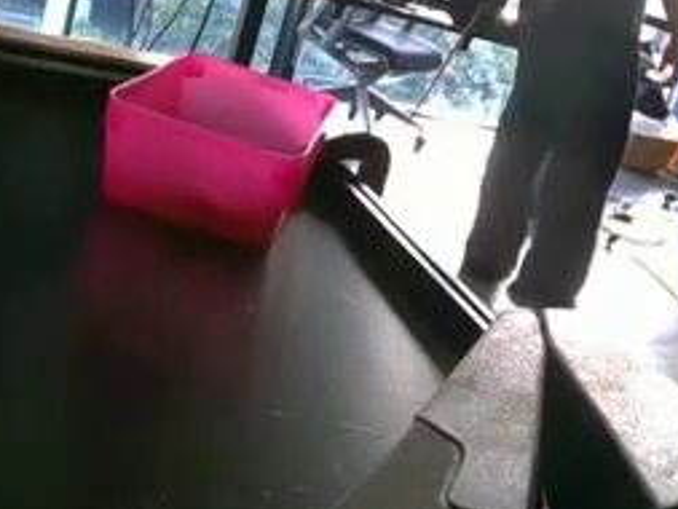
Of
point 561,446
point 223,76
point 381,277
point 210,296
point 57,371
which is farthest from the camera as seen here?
point 223,76

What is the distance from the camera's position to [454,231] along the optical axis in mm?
3245

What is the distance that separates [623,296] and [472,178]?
1.025 metres

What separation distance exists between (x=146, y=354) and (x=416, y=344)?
16.1 cm

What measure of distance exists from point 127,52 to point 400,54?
3.146 meters

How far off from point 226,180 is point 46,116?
0.687 ft

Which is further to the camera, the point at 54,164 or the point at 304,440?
the point at 54,164

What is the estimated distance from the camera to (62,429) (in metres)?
0.371

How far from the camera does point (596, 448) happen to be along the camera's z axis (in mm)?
75

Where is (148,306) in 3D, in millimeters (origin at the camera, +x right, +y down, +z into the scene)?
(-95, 26, 472)

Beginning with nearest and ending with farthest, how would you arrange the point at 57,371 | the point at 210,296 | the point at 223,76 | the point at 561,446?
the point at 561,446 < the point at 57,371 < the point at 210,296 < the point at 223,76

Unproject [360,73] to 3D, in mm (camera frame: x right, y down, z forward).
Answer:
(108, -803, 3841)

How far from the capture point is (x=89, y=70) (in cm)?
75.2

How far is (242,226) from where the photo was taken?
565 millimetres

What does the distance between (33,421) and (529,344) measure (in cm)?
31.8

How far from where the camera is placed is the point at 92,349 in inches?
16.70

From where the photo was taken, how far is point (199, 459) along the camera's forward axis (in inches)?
14.81

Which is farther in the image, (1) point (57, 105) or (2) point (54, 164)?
(1) point (57, 105)

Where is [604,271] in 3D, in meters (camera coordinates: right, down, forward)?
(1.039, 0.069, 3.292)

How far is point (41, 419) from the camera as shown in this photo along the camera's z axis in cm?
37.2

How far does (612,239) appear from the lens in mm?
3678

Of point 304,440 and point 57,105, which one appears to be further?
point 57,105

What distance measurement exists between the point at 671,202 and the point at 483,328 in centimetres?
439.4
